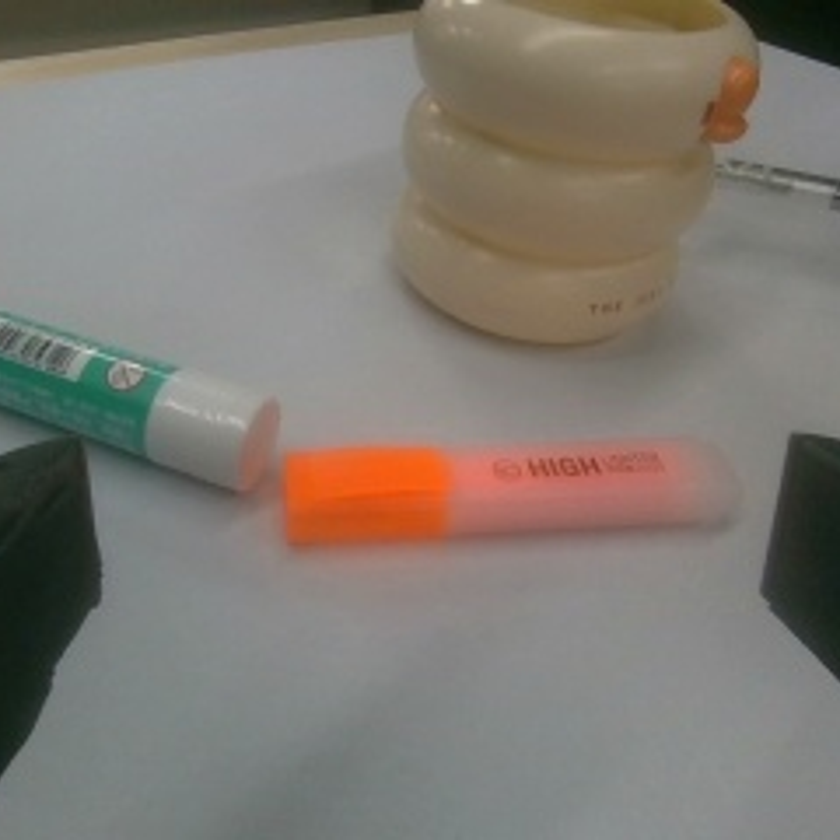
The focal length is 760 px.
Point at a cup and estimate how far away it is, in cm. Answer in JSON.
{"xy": [568, 159], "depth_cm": 21.1}
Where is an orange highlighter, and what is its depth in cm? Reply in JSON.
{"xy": [509, 488], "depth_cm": 18.7}
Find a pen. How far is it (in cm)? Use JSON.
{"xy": [824, 194], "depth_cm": 29.4}
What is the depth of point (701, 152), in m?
0.220
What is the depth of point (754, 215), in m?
0.345
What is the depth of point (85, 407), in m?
0.191
